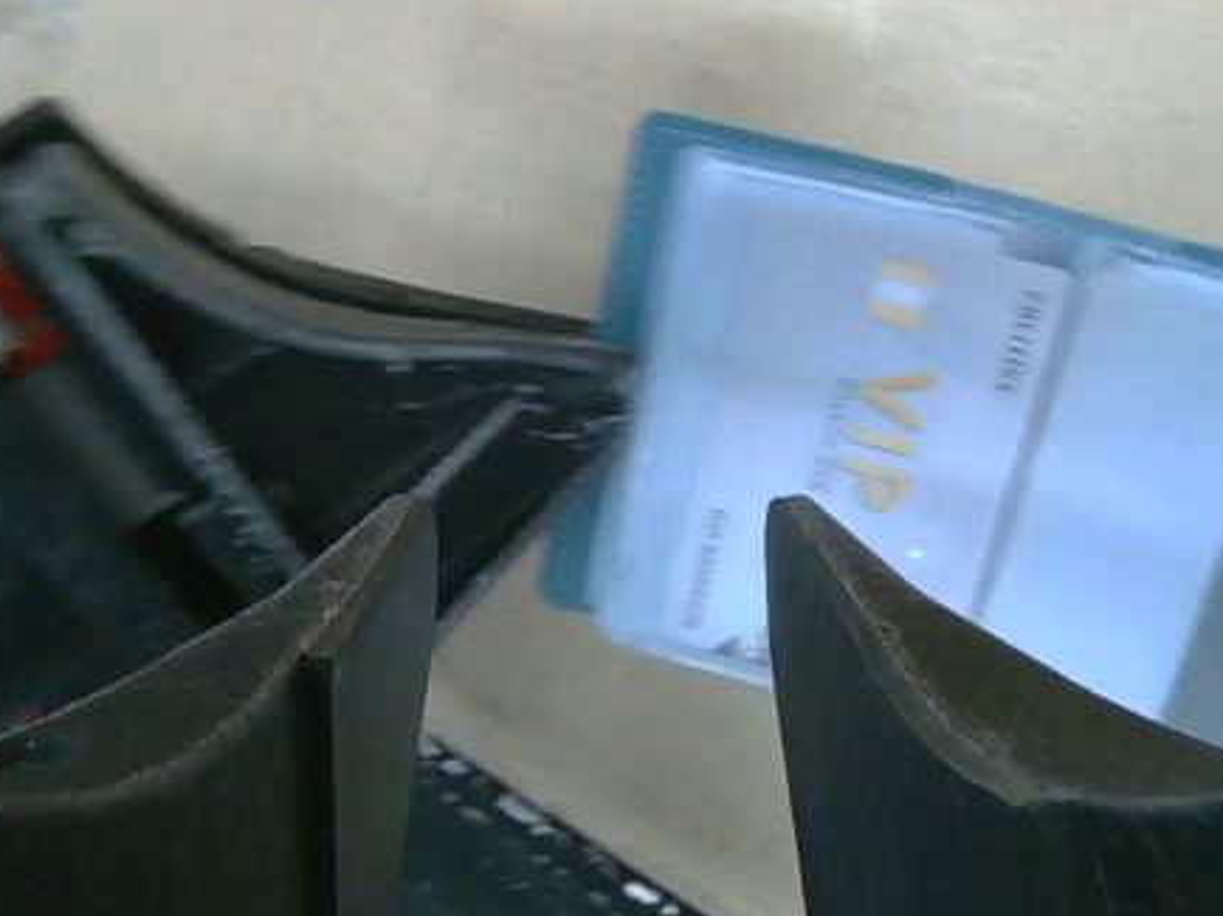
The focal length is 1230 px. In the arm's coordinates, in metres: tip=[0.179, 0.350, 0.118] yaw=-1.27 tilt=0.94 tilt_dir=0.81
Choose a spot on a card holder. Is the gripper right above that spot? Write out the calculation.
Card holder: at (1190, 455)
Going straight down, the gripper lands at: (873, 434)
Gap right in the picture ≈ 0.053 m
Gap up in the picture ≈ 0.000 m
Picture right, in the arm's axes = (cos(yaw), sin(yaw)) = (cos(-1.27), sin(-1.27)) = (0.296, -0.955)
Picture up, in the arm's axes = (-sin(yaw), cos(yaw)) = (0.955, 0.296)
Move = gap right × picture right + gap up × picture up = 0.053 × (0.296, -0.955) + 0.000 × (0.955, 0.296) = (0.016, -0.051) m
New position = tip + move = (0.179, 0.350) + (0.016, -0.051) = (0.195, 0.299) m
Distance to move = √(0.016² + (-0.051)²) = 0.053 m
Lined up (within 0.02 m)? 0.053 ≥ 0.02, so no
